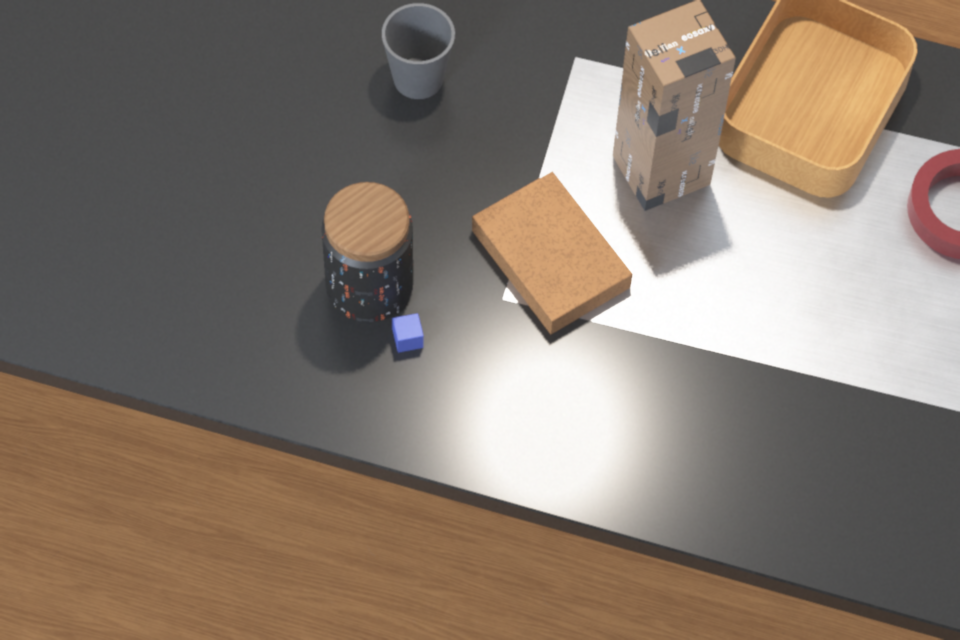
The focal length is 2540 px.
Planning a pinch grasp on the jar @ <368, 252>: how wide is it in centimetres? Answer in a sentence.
The true width of the jar @ <368, 252> is 8 centimeters.
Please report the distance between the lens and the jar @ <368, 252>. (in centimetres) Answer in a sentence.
Along the camera's viewing axis, the jar @ <368, 252> is 222 centimeters out.
